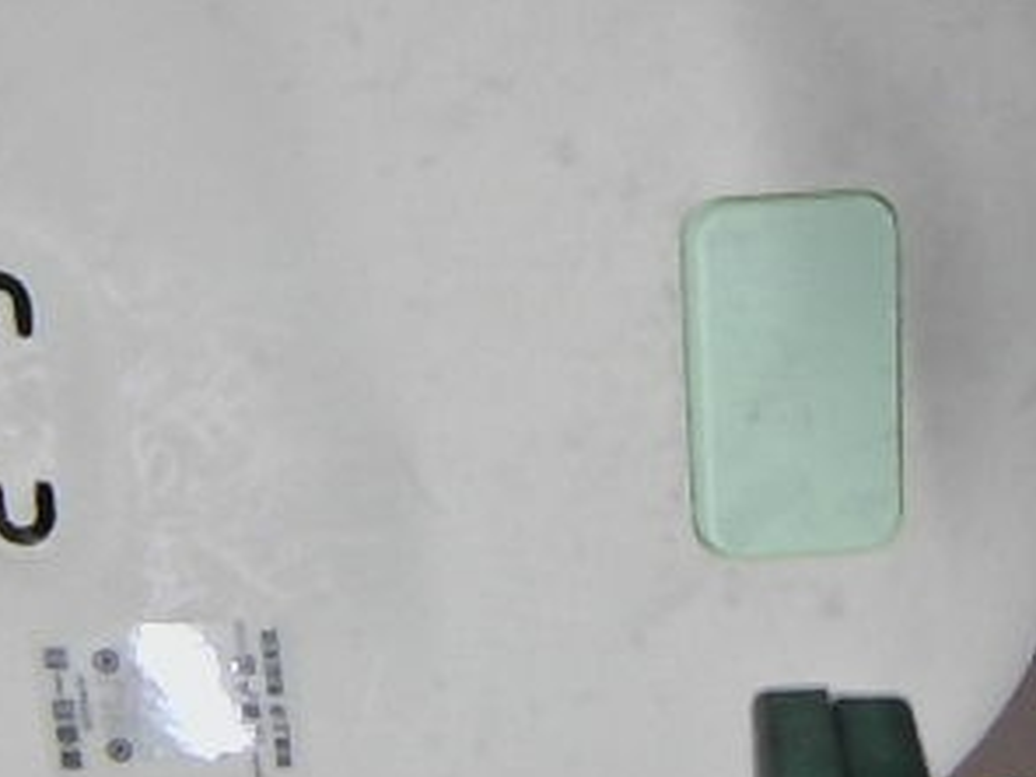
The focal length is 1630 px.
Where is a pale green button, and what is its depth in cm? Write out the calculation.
Position in the image: (785, 274)
Opposite edges: (789, 198), (795, 555)
Apparent size = √((795 - 789)² + (555 - 198)²) = 357 px
True size ≈ 4.4 cm
Distance from the camera = focal length · true size / apparent size = 1630 · 4.4 / 357 = 20.1 cm
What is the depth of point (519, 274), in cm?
19.1
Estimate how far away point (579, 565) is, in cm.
19.8
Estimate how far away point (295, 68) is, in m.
0.187
